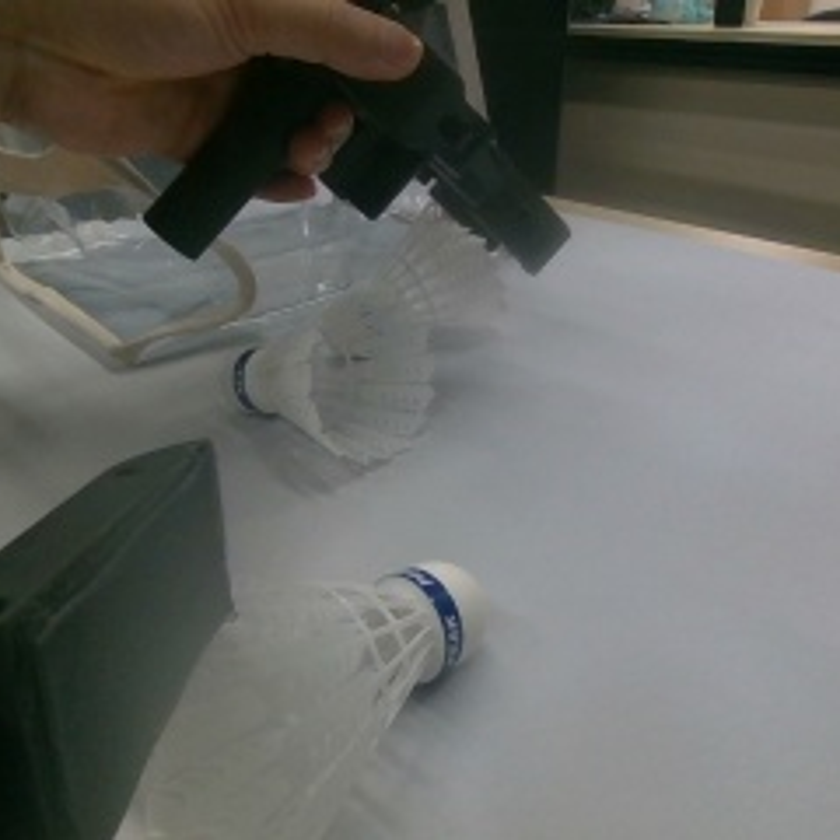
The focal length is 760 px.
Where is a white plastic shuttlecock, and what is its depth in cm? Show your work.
Pixel: (341, 376)
Edges: (308, 433), (373, 297)
Size in the image = √((373 − 308)² + (433 − 297)²) = 151 px
Physical size ≈ 5.4 cm
Distance = focal length × physical size / size in the image = 760 × 5.4 / 151 = 27.2 cm
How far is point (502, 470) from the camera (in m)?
0.262
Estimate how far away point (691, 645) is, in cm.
19.1
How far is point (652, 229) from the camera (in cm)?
51.8
